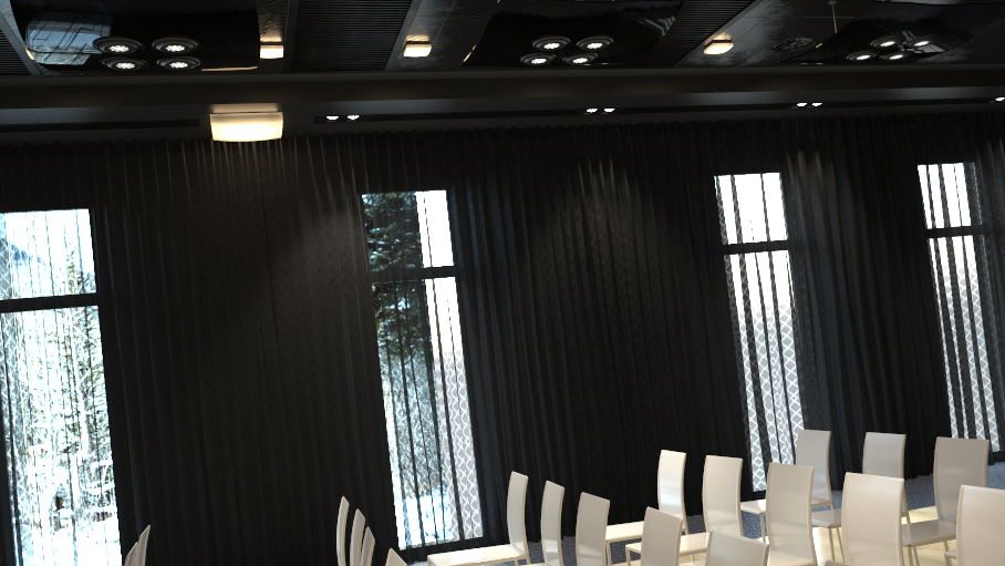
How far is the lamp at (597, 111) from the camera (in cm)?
822.1
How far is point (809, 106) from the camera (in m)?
8.832
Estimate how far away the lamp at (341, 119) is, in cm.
756.2
